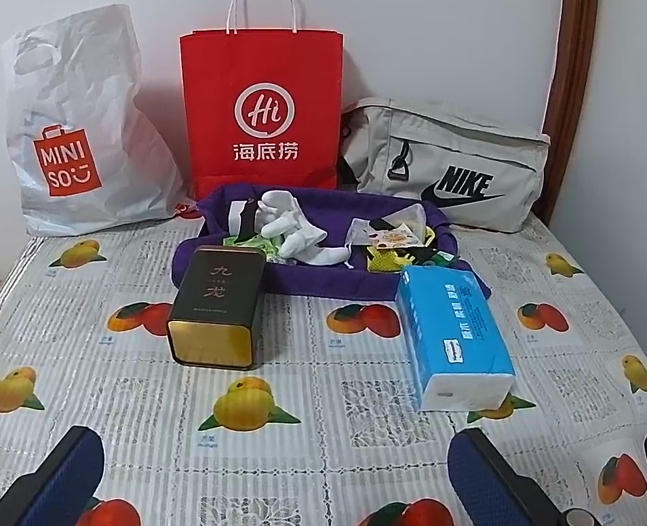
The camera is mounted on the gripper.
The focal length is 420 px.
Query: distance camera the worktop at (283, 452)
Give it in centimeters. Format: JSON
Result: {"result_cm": 31.8}
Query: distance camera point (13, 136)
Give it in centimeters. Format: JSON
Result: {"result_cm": 44.6}
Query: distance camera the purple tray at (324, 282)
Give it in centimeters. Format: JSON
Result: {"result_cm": 47.8}
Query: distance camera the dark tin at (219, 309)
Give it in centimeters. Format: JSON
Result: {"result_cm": 36.5}
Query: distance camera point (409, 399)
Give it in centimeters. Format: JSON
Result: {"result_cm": 38.1}
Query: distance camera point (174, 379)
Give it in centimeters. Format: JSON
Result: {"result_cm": 37.2}
